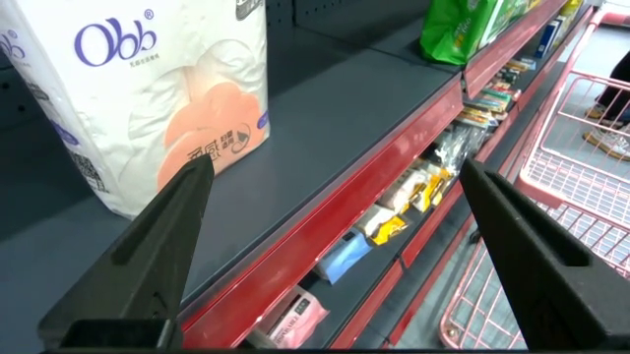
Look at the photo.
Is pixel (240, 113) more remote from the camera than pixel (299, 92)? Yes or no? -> no
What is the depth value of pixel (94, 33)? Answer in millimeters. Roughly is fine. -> 161
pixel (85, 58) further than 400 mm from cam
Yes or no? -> no
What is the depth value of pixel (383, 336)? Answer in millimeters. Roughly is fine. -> 957
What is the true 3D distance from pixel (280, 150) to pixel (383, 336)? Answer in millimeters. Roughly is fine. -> 842
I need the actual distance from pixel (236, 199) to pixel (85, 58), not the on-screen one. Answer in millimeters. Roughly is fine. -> 147
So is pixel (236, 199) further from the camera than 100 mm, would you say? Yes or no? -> yes
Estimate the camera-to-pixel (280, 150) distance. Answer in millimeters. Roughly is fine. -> 323
